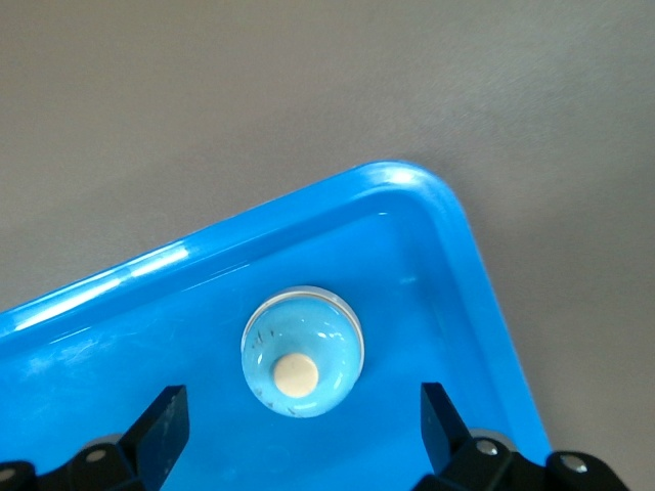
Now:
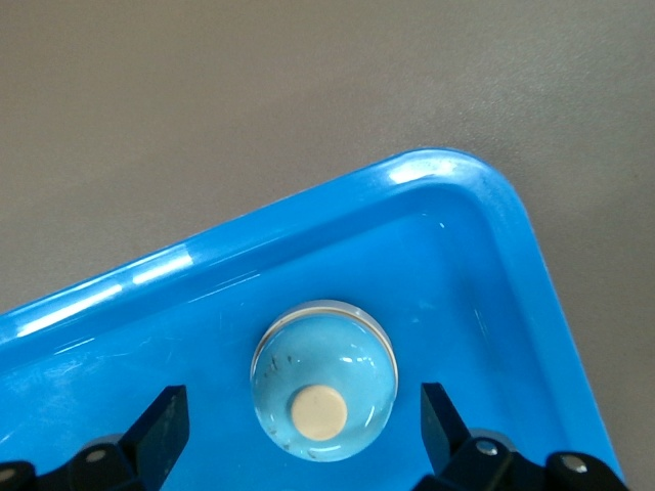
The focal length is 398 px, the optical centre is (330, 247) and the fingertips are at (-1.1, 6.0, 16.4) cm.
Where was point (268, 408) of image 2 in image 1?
[255, 373]
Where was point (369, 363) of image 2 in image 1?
[340, 338]
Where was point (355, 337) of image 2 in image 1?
[328, 316]
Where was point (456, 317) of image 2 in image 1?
[414, 301]
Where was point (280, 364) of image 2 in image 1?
[265, 338]
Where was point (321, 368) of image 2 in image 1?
[297, 340]
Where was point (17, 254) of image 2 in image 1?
[40, 249]
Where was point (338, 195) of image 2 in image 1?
[312, 199]
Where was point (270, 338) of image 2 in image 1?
[257, 317]
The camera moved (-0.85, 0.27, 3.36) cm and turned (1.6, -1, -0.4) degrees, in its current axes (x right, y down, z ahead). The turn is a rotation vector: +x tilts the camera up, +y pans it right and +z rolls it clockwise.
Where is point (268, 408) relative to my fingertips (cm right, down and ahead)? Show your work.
Same point in image 1: (255, 373)
Lens distortion: small
Corrected for the turn = (255, 373) rotated by (-1.6, 1, 0.4) degrees = (261, 384)
Shift in y = 384 - 408 = -24 px
Pixels from centre = 384 - 247 = 137 px
Depth = (focal length * move down - pixels from centre * move ahead) / shift = (398 * 0.27 - 137 * 3.36) / (-24) = (107.46 - 460.32) / (-24) = -352.86 / (-24) = 14.7 cm
Right of the camera = (x - centre x) * depth / focal length = (268 - 330) * 14.7 / 398 = -2.3 cm
Down from the camera = (y - centre y) * depth / focal length = (408 - 247) * 14.7 / 398 = 5.9 cm
Offset = (right, down, depth) - fingertips = (-2.3, 5.9, 14.7) - (-1.1, 6.0, 16.4) = (-1.2, -0.1, -1.7) cm
Between the fingers? yes
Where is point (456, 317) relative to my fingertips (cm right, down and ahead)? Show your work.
Same point in image 1: (414, 301)
Lens distortion: small
Corrected for the turn = (414, 301) rotated by (-1.6, 1, 0.4) degrees = (421, 313)
Shift in x = 421 - 456 = -35 px
Pixels from centre = 421 - 330 = 91 px
Depth = (focal length * move right - pixels from centre * move ahead) / shift = (398 * (-0.85) - 91 * 3.36) / (-35) = (-338.3 - 305.76) / (-35) = -644.06 / (-35) = 18.4 cm
Right of the camera = (x - centre x) * depth / focal length = (456 - 330) * 18.4 / 398 = 5.8 cm
Down from the camera = (y - centre y) * depth / focal length = (317 - 247) * 18.4 / 398 = 3.2 cm
Offset = (right, down, depth) - fingertips = (5.8, 3.2, 18.4) - (-1.1, 6.0, 16.4) = (6.9, -2.8, 2.0) cm
Between the fingers? no
